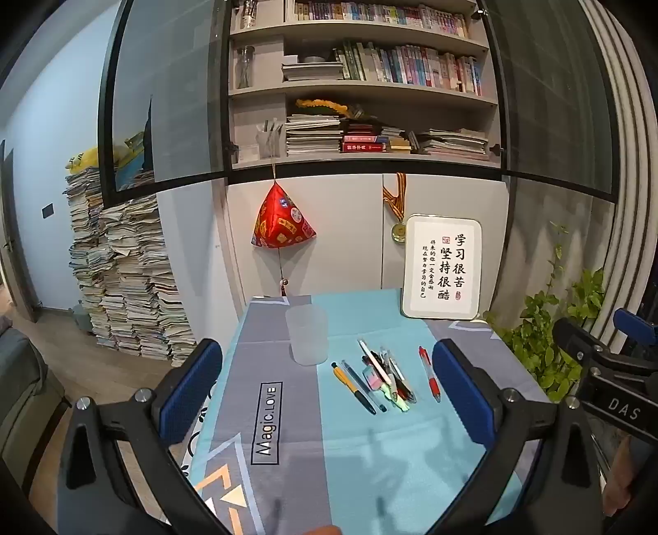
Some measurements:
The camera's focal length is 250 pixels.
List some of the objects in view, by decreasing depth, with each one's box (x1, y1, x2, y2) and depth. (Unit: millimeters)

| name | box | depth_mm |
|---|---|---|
| gold medal | [391, 223, 405, 243] | 831 |
| paper stack | [286, 114, 343, 156] | 761 |
| book | [379, 49, 396, 82] | 752 |
| book | [342, 142, 385, 152] | 748 |
| book | [343, 41, 361, 80] | 737 |
| book | [367, 42, 387, 81] | 733 |
| book | [356, 42, 378, 81] | 724 |
| red hanging ornament | [252, 181, 316, 249] | 677 |
| white framed sign | [401, 214, 482, 320] | 547 |
| pink eraser | [362, 366, 383, 390] | 389 |
| red pen | [419, 346, 441, 402] | 375 |

